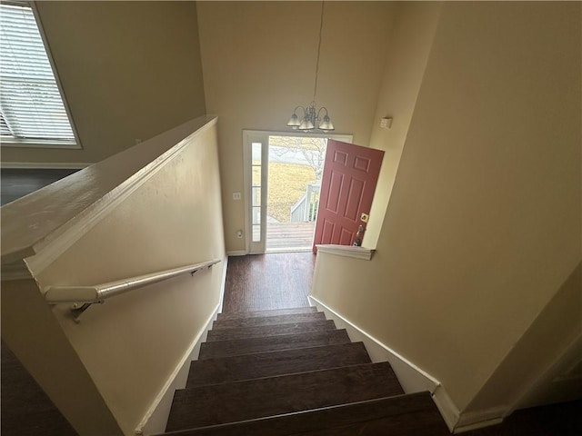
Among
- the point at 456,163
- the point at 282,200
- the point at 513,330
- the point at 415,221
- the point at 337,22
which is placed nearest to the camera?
the point at 513,330

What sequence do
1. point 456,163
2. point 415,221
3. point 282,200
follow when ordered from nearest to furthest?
1. point 456,163
2. point 415,221
3. point 282,200

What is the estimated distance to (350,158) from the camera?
320 cm

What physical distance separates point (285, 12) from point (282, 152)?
15.3 feet

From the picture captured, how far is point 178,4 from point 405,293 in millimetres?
3861

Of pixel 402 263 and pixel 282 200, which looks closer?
pixel 402 263

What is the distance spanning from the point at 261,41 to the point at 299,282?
3.18 m

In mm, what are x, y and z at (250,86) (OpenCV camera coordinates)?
(-487, -1582, 2854)

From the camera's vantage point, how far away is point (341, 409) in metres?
1.09

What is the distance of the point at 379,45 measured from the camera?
9.13 feet

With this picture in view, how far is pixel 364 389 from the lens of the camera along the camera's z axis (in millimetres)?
1369

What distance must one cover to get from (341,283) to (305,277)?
1.45 m

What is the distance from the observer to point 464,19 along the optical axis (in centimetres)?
102

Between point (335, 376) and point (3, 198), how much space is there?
342cm

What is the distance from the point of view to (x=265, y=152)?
3328 mm

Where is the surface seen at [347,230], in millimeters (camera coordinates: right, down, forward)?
(834, 180, 3480)

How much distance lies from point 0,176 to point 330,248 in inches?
159

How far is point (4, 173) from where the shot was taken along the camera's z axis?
3029 mm

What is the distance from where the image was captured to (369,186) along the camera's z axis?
9.98ft

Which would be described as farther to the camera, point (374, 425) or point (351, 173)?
point (351, 173)

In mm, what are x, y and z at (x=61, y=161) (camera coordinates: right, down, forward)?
(-3221, -797, 3326)

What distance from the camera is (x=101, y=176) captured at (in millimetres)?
793

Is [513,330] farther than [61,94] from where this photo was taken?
No
